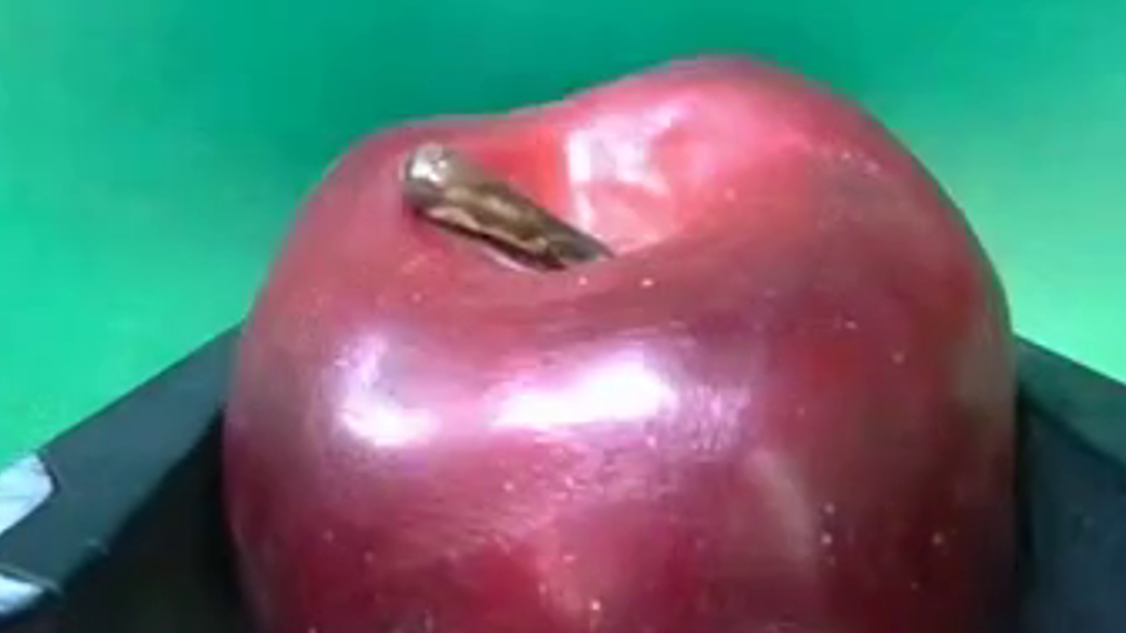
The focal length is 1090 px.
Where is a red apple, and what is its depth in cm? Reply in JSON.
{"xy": [621, 477], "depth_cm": 6.7}
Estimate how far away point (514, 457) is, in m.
0.07
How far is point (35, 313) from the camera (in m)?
0.14
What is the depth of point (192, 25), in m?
0.12
